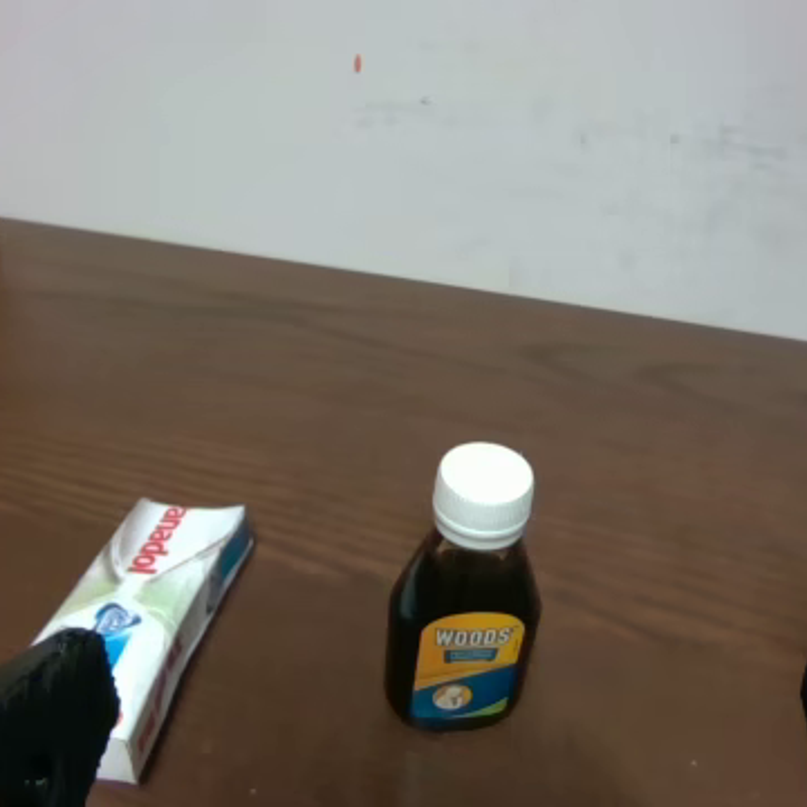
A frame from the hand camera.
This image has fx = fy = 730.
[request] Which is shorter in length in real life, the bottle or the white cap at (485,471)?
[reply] the white cap
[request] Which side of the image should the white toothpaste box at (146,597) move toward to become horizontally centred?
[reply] right
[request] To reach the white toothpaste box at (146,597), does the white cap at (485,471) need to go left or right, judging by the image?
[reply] left
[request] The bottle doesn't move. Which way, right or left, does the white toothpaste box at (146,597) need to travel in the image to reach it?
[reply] right
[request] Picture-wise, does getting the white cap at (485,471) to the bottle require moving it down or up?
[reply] down
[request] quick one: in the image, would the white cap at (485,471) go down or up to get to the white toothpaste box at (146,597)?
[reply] down
